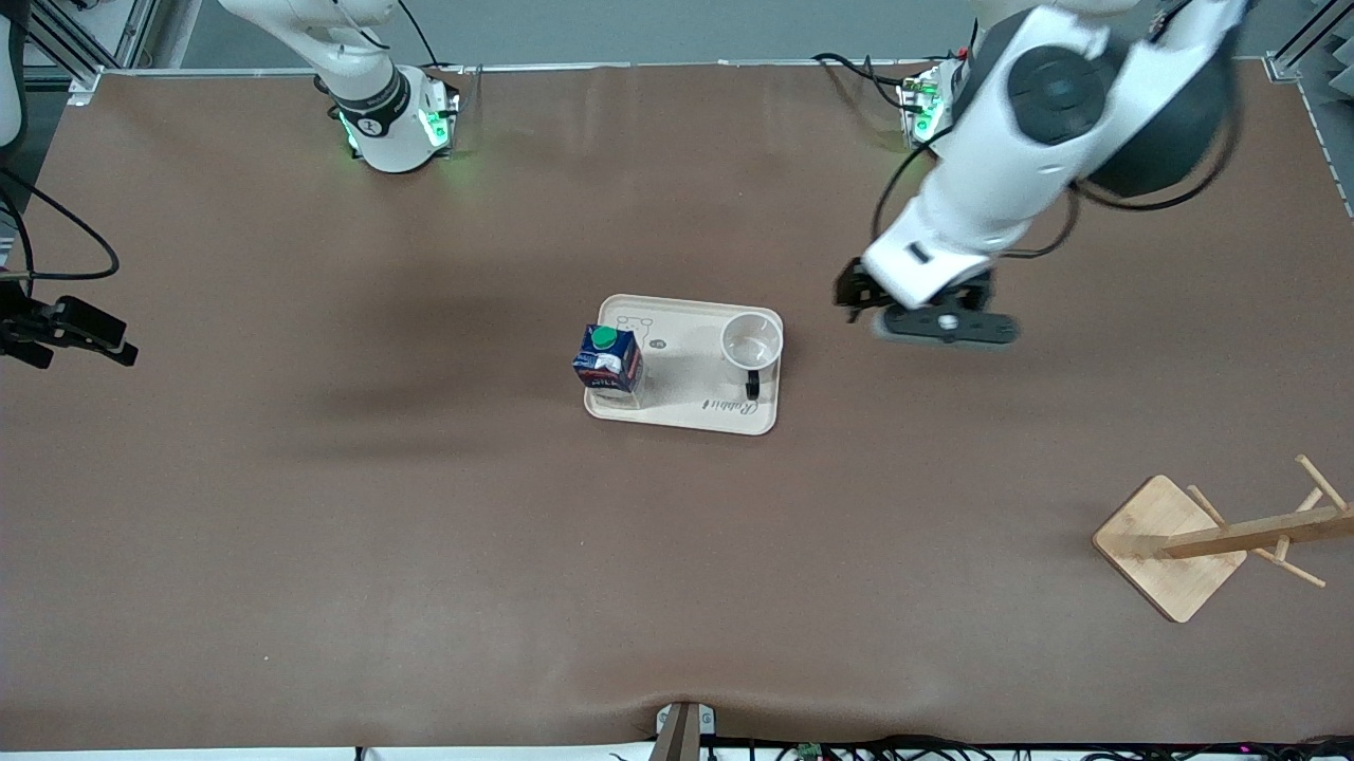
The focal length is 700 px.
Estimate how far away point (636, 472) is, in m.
1.081
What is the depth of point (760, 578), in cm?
101.7
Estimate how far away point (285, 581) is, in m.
1.032
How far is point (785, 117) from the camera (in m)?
1.305
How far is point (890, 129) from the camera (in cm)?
130.1
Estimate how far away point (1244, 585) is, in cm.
100.0
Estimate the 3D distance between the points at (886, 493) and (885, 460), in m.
0.051
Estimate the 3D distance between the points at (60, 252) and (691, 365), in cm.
114.2
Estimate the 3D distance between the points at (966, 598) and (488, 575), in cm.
69.6
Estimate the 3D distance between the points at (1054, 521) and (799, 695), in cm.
46.3
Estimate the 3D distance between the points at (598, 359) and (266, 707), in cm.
67.6
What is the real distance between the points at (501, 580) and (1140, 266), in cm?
117.1
